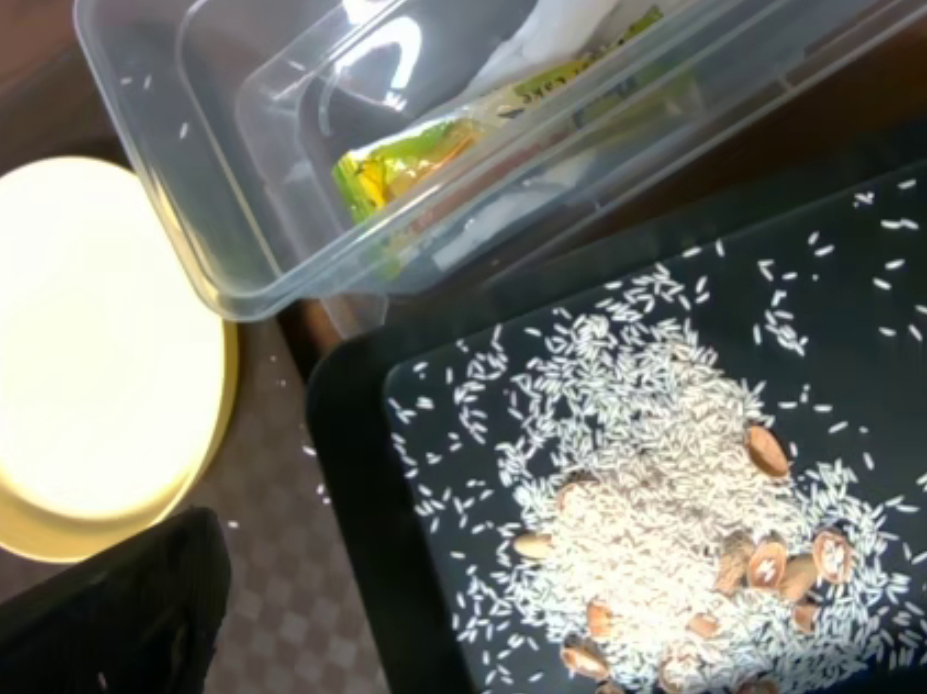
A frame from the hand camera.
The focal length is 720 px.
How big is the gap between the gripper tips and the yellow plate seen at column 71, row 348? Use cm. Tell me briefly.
About 34.9cm from the yellow plate.

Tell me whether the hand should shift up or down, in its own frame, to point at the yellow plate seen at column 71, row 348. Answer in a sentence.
It's down in the gripper's frame.

